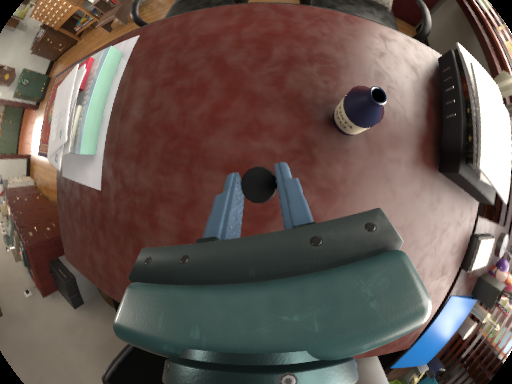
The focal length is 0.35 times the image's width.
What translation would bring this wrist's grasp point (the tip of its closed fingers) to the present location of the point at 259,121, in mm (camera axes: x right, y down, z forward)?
(3, -101, 122)

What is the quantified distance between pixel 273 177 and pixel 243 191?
26 mm

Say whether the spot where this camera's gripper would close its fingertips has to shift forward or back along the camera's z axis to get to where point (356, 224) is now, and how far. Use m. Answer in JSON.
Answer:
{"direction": "back", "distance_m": 0.094}

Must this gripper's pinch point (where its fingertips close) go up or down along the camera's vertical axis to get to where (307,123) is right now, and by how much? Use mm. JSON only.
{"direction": "up", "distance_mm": 96}

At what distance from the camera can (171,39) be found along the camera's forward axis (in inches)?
10.91

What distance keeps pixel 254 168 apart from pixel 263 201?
27mm

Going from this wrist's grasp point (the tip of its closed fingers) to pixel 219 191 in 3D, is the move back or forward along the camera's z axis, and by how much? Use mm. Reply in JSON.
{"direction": "forward", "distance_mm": 142}

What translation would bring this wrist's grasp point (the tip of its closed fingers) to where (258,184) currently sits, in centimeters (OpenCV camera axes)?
(0.0, 0.6, -1.0)

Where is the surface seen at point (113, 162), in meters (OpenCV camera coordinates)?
(-0.325, -0.067, 0.322)

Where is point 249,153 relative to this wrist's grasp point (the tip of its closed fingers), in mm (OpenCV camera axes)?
(-13, -49, 130)

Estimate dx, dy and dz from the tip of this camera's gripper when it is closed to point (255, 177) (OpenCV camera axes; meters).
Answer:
(-0.003, 0.000, -0.010)

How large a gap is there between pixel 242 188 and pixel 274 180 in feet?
0.086

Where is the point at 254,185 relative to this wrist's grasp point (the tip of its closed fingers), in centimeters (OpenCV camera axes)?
(-0.3, 0.7, -0.9)

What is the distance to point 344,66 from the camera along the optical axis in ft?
0.800

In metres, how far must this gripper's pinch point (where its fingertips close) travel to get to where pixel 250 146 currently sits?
0.142

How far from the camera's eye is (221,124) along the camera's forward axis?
28.3 centimetres

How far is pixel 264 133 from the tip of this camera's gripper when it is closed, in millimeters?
148

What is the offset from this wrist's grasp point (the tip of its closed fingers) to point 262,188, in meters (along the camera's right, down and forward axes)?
(0.003, 0.009, -0.010)

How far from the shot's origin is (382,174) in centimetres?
25.6

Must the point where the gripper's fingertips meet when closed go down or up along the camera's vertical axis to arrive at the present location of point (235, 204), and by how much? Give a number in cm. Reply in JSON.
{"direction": "down", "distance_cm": 2.0}
